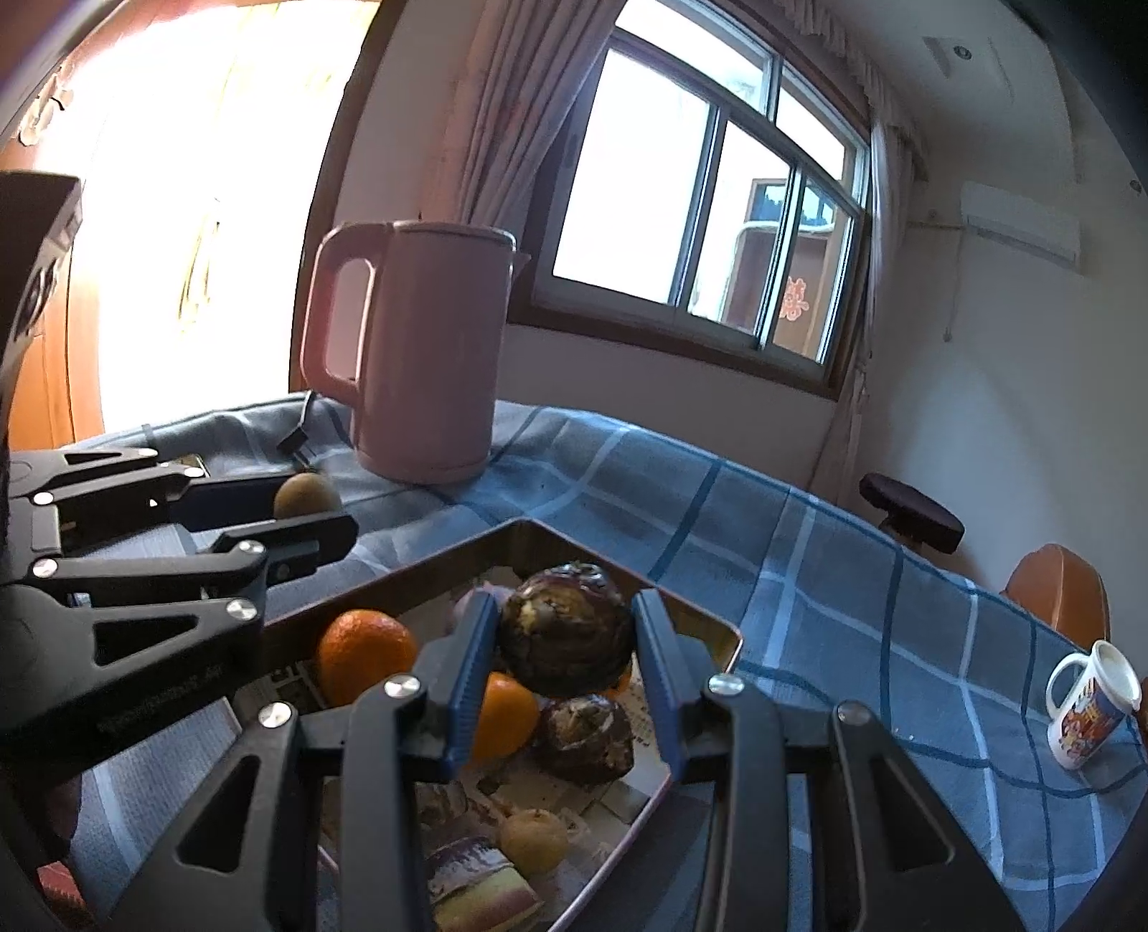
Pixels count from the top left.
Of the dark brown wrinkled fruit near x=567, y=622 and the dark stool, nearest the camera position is the dark brown wrinkled fruit.
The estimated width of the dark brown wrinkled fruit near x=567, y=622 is 4 centimeters.
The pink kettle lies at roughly 35 centimeters from the camera.
